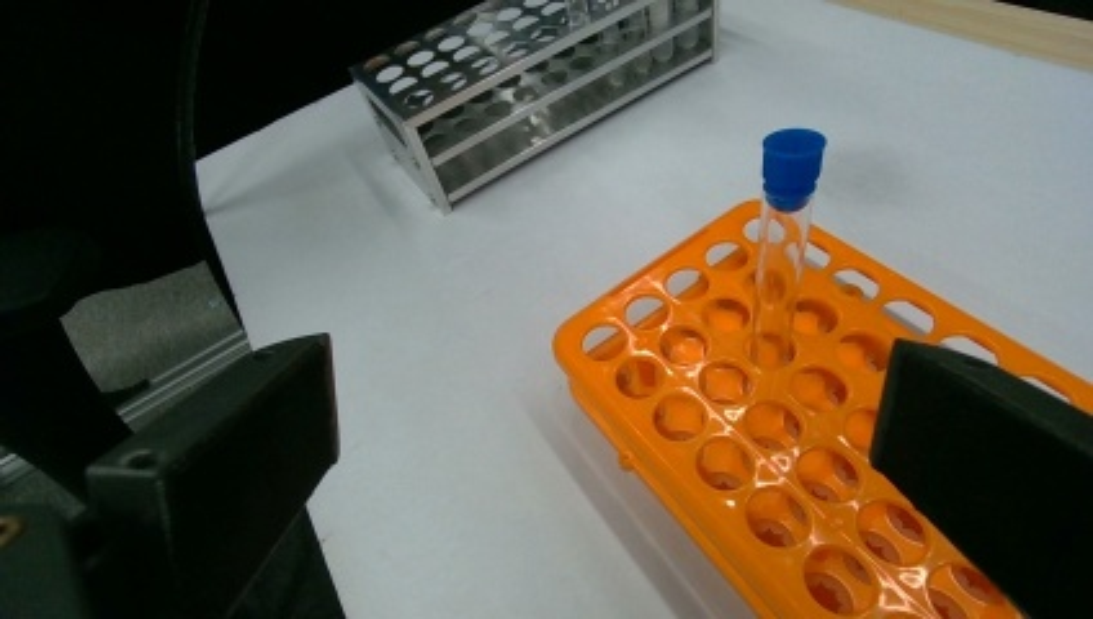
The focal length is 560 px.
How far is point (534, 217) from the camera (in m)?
0.358
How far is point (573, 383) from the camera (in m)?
0.228
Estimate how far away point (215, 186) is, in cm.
46.7
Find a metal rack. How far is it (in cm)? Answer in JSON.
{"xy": [503, 81], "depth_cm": 35.8}
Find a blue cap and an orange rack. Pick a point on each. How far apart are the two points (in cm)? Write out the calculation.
Blue cap: pixel (790, 145), depth ~ 15.3 cm
Orange rack: pixel (741, 437), depth ~ 18.8 cm
Difference in the image plane ~ 8.8 cm
Depth difference = 18.8 - 15.3 = 3.5 cm
Straight-line distance = sqrt(difference in the image plane**2 + depth difference**2) = sqrt(8.8**2 + 3.5**2) = 9.5 cm
